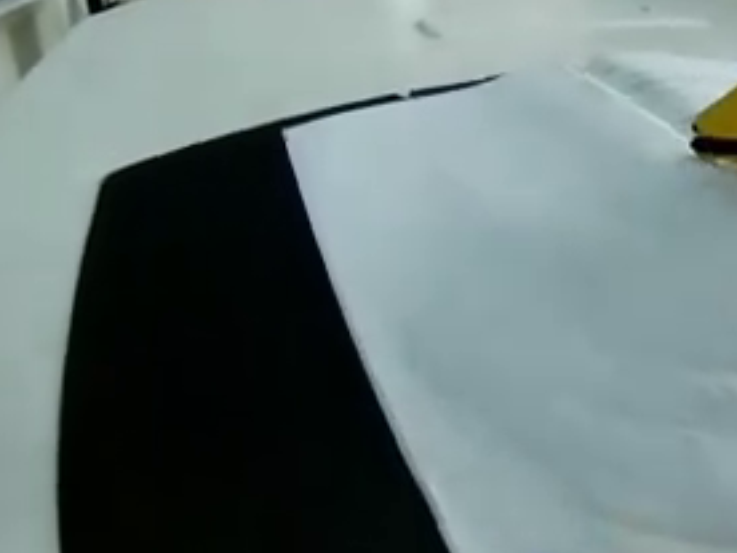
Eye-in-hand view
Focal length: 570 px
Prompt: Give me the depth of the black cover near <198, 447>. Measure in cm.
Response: Approximately 15.7 centimeters.

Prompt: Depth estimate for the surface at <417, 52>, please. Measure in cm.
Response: Approximately 39.3 centimeters.

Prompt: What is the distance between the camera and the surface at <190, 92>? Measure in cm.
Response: Approximately 39.1 centimeters.

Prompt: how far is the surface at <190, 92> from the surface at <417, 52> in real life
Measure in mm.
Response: Approximately 170 millimeters.

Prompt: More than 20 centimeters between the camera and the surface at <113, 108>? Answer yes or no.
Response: Yes.

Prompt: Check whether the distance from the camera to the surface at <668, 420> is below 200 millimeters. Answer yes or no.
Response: Yes.

